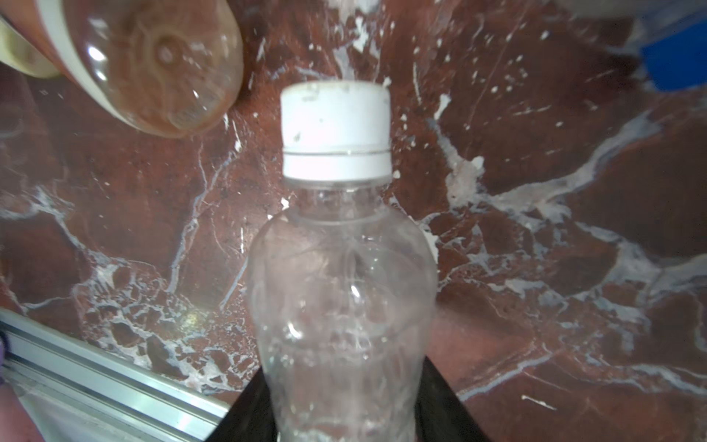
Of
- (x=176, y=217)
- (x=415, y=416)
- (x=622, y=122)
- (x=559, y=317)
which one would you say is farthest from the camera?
(x=176, y=217)

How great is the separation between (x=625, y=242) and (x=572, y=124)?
55 mm

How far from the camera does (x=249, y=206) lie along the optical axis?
0.144 m

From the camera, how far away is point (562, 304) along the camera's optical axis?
0.120 metres

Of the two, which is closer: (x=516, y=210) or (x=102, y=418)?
(x=516, y=210)

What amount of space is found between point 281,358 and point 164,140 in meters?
0.144

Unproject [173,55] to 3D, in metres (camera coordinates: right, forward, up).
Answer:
(-0.062, 0.090, 0.057)

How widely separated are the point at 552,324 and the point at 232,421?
0.144 meters

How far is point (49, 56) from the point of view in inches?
3.26

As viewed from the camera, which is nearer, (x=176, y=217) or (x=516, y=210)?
(x=516, y=210)

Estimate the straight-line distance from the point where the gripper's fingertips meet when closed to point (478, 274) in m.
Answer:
0.079

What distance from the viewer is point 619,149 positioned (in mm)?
102

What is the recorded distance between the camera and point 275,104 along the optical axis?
0.128 m

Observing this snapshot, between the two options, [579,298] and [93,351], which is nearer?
[579,298]

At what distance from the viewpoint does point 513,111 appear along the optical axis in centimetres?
10.7

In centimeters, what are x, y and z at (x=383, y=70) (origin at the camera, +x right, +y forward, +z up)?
(1.8, 11.5, 6.6)

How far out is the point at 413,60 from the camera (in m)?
0.111

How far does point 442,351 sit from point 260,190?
0.131 meters

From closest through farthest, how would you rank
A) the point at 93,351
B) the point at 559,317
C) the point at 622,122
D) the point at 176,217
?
the point at 622,122, the point at 559,317, the point at 176,217, the point at 93,351

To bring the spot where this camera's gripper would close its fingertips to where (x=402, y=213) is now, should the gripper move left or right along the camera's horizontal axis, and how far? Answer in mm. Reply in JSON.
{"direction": "right", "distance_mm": 30}

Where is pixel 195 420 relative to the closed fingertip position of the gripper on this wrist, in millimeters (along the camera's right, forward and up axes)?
(-114, 98, -93)

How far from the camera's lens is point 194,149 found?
0.144m

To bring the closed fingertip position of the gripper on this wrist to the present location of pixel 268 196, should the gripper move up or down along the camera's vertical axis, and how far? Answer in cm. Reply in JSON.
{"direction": "up", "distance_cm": 6.4}

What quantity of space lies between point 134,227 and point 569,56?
9.77 inches

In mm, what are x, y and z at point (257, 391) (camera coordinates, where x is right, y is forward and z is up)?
(-25, 72, -46)

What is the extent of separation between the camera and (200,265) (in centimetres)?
16.0

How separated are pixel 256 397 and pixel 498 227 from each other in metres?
0.118
